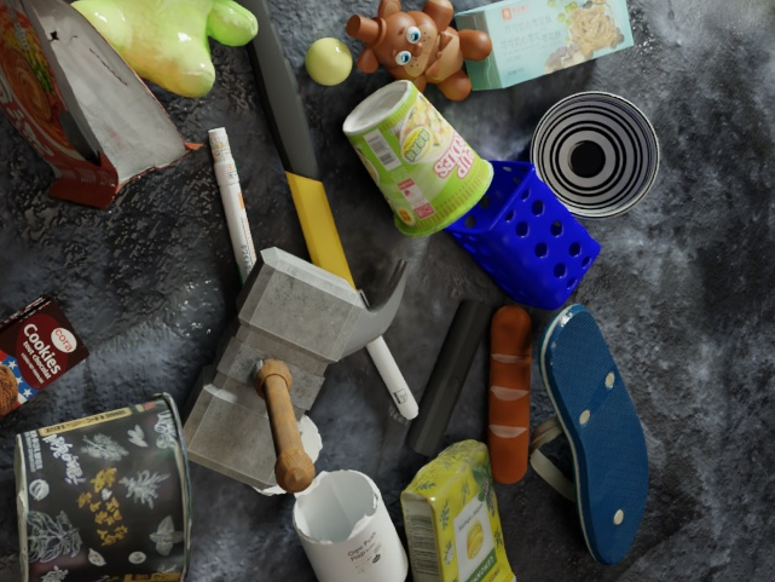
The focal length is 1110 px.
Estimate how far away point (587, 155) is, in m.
1.03
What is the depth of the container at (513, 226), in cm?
101.7
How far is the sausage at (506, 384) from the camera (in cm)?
103.7
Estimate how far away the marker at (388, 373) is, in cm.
97.9
